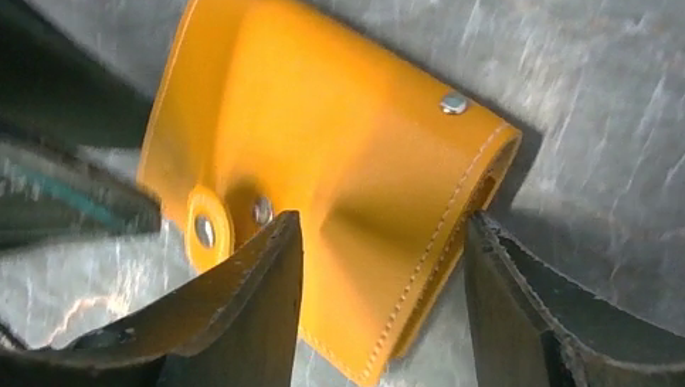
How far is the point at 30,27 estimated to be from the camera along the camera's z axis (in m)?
0.178

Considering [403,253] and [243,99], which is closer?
[403,253]

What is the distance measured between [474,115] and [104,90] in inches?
4.59

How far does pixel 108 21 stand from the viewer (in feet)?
0.757

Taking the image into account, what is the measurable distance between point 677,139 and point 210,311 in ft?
0.328

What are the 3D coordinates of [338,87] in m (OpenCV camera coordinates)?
(-0.001, -0.027, 0.155)

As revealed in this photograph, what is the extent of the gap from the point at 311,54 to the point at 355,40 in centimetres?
1.2

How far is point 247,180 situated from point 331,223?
1.23 inches

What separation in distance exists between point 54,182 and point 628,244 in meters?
0.141

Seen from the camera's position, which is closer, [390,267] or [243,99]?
[390,267]

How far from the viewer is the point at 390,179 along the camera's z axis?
0.147m

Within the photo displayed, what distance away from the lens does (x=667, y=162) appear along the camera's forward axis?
126 millimetres

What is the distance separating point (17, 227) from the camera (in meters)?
0.172

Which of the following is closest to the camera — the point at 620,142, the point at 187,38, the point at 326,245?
the point at 620,142

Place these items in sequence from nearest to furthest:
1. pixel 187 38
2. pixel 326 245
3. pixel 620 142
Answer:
pixel 620 142
pixel 326 245
pixel 187 38

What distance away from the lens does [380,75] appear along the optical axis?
151mm

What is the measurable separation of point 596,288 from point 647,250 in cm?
1.4

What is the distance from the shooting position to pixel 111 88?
19.1 cm

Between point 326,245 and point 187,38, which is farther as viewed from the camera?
point 187,38

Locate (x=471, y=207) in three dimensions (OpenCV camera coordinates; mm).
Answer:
(31, 3, 143)

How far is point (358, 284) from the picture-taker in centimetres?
15.6

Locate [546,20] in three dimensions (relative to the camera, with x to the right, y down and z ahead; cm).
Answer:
(4.8, -4.0, 13.8)

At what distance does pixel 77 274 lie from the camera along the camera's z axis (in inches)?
9.99
